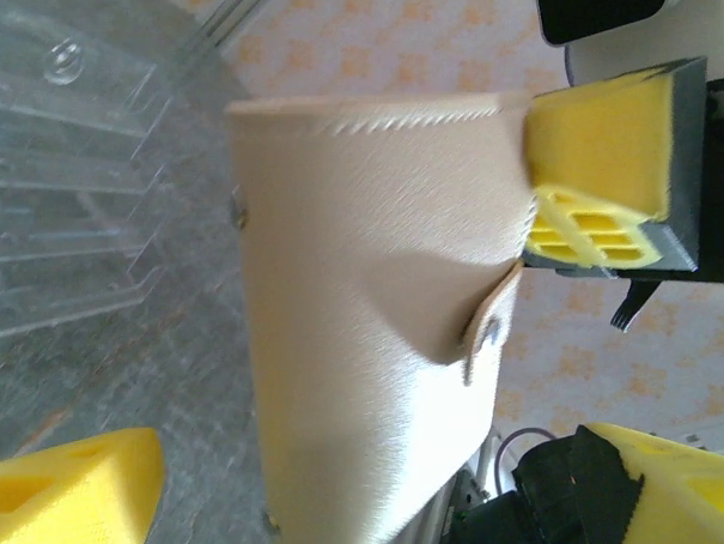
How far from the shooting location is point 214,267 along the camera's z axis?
0.378m

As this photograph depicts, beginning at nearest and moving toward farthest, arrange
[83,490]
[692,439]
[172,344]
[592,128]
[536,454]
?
[83,490] < [592,128] < [172,344] < [536,454] < [692,439]

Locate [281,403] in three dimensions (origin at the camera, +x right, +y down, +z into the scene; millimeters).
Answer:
(-15, 25, 90)

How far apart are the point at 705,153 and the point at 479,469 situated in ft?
1.667

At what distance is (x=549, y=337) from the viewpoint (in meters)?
0.680

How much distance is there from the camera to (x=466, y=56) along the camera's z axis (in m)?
0.690

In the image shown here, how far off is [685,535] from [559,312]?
656 millimetres

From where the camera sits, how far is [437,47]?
0.700m

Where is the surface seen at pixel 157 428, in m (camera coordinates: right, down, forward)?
(-0.108, 0.083, 0.246)

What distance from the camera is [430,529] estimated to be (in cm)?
39.3

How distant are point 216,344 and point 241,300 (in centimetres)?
6.4

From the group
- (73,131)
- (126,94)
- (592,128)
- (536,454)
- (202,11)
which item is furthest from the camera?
(202,11)

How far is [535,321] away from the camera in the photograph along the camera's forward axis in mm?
683

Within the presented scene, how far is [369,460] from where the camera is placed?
97mm

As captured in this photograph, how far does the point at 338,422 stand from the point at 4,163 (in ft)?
0.679

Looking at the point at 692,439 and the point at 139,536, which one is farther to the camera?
the point at 692,439

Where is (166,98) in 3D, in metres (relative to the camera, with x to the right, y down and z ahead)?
(-0.205, -0.181, 0.491)

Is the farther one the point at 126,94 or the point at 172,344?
the point at 172,344

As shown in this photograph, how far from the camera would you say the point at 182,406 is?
0.881 feet

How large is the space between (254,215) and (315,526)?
0.068 m

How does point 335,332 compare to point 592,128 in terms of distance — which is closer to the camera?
point 335,332

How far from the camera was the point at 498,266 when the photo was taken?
108 millimetres
